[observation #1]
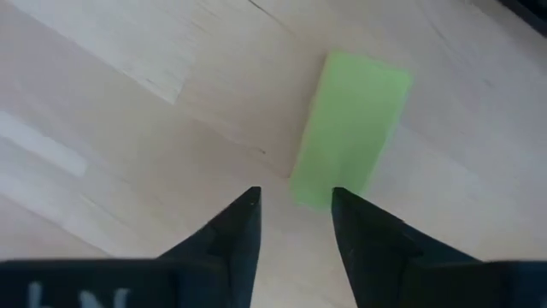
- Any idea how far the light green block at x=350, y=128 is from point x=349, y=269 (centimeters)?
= 5.4
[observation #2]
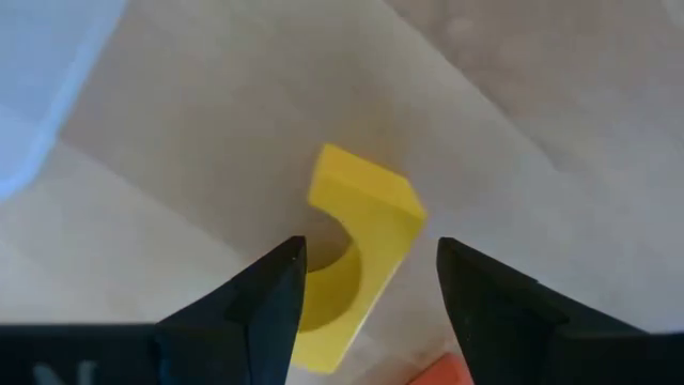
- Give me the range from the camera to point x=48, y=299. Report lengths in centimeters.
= 13.3
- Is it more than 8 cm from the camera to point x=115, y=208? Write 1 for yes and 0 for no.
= 1
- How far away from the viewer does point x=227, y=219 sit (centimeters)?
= 12.1
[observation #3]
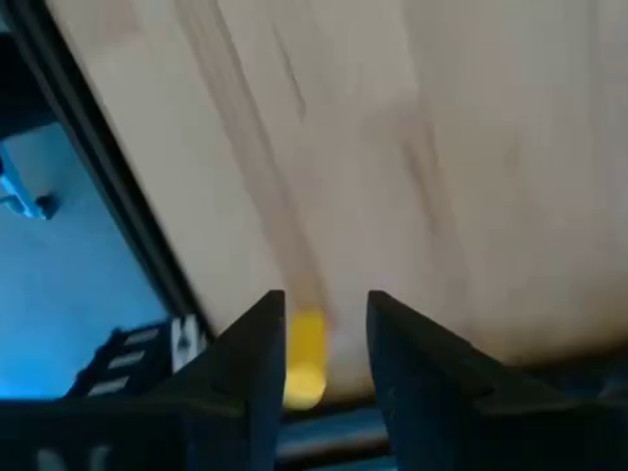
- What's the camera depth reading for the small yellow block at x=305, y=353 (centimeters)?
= 27.8
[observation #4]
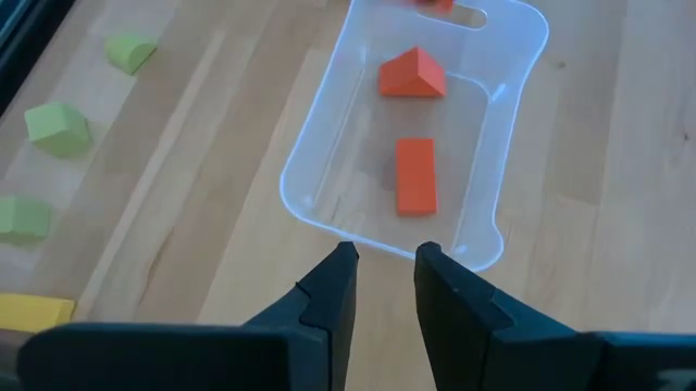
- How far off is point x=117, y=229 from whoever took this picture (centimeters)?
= 28.6
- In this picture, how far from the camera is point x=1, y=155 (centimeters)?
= 30.4
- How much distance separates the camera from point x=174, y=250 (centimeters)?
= 28.2
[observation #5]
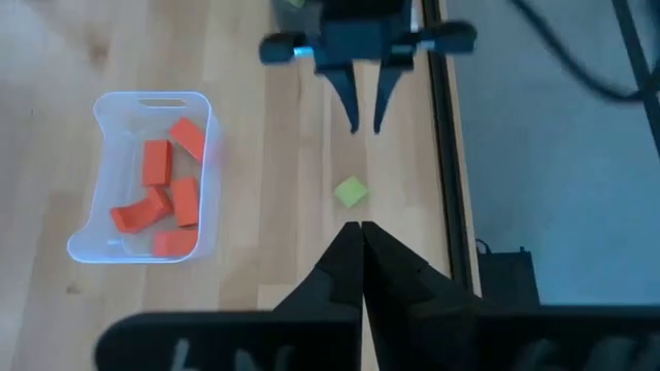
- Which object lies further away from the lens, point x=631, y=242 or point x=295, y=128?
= point x=631, y=242
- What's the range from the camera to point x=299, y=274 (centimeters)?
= 42.0
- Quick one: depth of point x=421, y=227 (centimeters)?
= 43.7
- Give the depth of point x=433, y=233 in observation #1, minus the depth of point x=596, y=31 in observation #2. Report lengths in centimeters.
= 3.2
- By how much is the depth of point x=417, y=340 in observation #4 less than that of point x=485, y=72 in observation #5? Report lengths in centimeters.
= 115.4
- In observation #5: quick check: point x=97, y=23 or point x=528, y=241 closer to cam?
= point x=97, y=23
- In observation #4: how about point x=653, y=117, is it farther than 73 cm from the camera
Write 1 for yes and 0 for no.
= 0
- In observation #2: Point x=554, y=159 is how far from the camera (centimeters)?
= 11.5
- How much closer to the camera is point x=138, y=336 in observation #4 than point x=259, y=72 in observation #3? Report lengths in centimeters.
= 21.2
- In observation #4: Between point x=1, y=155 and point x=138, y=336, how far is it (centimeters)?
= 39.4
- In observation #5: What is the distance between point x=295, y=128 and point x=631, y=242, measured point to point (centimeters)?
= 148.9
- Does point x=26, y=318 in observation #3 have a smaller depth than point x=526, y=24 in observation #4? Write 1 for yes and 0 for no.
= 0
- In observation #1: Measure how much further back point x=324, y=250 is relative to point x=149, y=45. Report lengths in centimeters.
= 2.7
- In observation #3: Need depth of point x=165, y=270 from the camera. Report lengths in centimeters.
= 30.5
